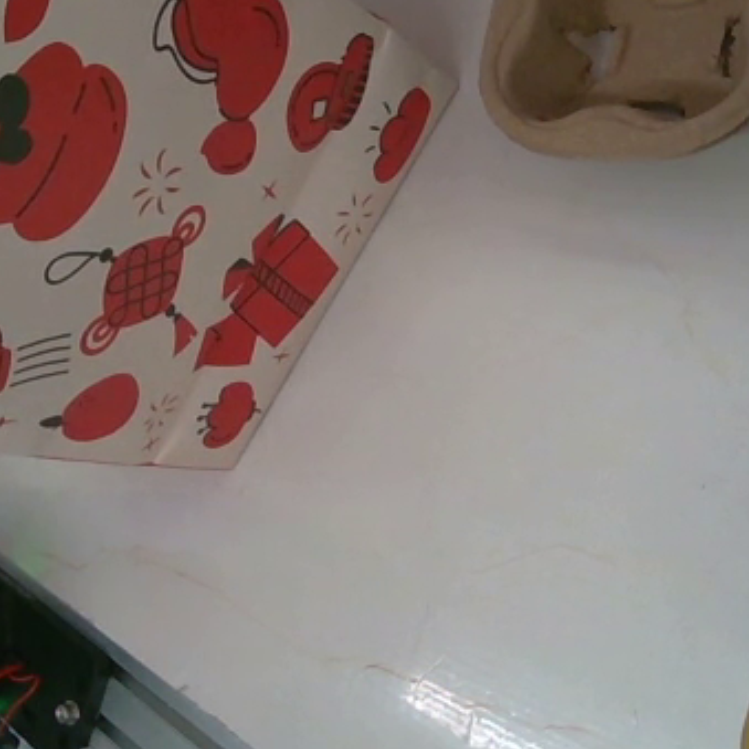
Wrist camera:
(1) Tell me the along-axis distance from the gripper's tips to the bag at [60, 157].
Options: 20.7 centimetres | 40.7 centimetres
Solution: 20.7 centimetres
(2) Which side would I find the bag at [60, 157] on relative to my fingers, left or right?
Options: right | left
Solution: left
